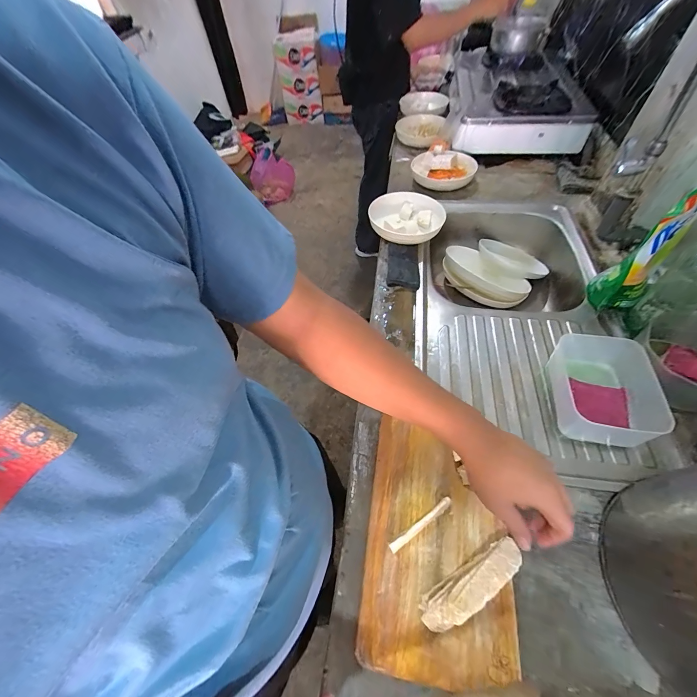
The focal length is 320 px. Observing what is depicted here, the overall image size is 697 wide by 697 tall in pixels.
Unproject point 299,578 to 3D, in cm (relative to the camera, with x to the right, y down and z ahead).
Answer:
(-4.6, 21.7, 29.7)

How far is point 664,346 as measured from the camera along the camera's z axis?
0.57 metres

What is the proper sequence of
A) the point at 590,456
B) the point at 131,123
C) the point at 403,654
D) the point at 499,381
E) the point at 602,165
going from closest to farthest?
the point at 131,123
the point at 403,654
the point at 590,456
the point at 499,381
the point at 602,165

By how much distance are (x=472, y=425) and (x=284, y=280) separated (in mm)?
223

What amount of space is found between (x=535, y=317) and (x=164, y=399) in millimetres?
680

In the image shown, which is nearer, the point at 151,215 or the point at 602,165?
the point at 151,215

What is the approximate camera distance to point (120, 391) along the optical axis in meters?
0.16

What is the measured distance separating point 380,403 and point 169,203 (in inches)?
10.17

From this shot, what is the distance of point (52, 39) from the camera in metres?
0.14

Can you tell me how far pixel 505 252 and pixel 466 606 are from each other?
861 mm

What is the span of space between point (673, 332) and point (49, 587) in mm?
816

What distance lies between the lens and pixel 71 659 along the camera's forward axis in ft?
0.51

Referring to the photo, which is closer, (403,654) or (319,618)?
(403,654)

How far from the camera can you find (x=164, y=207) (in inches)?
7.04

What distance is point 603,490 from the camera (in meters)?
0.45

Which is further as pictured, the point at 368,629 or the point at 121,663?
the point at 368,629

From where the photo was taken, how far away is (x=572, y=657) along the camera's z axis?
354 mm

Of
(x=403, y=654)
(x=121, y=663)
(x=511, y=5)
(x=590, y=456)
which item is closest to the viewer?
(x=121, y=663)

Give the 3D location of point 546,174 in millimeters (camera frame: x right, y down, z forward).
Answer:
(596, -523, 947)

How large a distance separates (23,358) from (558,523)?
40.9 centimetres

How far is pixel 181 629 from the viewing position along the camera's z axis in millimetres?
206

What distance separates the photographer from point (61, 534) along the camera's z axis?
148 millimetres

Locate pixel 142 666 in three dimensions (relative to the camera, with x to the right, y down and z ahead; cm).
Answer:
(-12.6, 19.4, 19.2)
